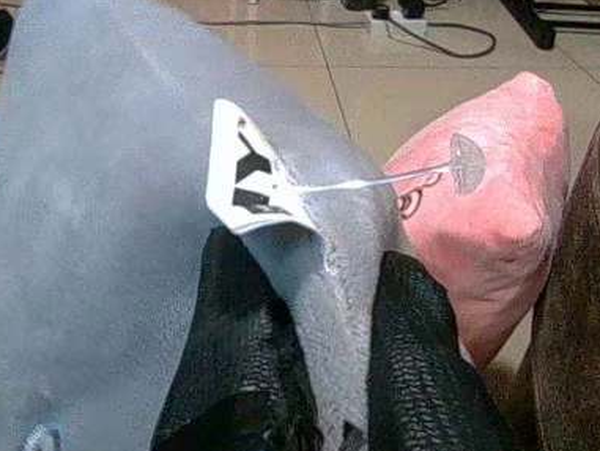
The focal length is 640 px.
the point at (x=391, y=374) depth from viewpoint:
6.2 centimetres
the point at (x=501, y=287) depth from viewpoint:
37.6 centimetres
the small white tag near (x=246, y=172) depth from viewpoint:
7.3 centimetres
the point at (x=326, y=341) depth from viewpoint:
6.5 centimetres
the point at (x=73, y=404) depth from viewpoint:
12.0 centimetres
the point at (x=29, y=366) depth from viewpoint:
13.2 centimetres
